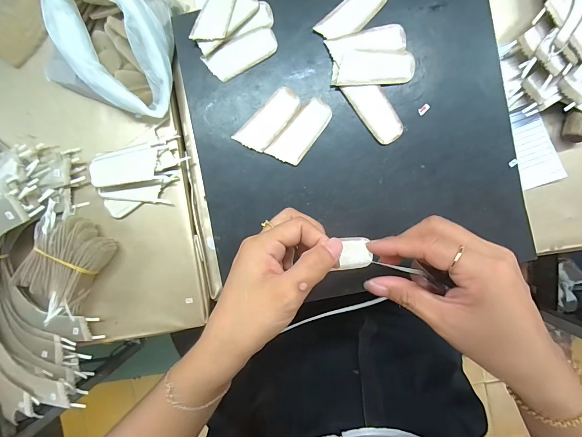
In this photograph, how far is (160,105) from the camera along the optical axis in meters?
0.32

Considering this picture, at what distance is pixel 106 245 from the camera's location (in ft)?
1.03

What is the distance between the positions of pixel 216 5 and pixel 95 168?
20.2 centimetres

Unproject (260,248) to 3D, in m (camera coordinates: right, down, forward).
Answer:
(-0.022, 0.021, 0.218)

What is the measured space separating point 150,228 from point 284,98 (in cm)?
19.5

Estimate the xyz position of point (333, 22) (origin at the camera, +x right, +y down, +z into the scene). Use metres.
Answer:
(0.040, -0.187, 0.297)

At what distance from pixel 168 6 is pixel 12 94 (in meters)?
0.20

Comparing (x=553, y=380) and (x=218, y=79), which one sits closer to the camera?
(x=553, y=380)

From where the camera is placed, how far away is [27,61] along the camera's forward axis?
0.33m

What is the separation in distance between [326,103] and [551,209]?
254 millimetres

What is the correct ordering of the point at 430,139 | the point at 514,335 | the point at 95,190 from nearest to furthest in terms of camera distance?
1. the point at 514,335
2. the point at 430,139
3. the point at 95,190

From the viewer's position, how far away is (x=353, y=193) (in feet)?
1.01

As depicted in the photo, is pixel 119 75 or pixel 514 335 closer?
pixel 514 335

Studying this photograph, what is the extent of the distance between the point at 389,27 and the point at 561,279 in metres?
0.90

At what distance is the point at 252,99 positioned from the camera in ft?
1.01

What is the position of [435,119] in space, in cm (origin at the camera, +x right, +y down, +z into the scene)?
(13.9, -9.5, 29.9)

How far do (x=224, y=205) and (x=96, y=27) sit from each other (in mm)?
213

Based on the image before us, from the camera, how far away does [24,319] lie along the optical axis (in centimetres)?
31.9

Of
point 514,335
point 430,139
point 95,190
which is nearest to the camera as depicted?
point 514,335

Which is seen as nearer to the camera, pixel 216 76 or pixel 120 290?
pixel 216 76

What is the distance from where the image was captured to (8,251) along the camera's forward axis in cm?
32.2

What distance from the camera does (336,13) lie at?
29.6 cm

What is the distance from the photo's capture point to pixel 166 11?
31.0 centimetres
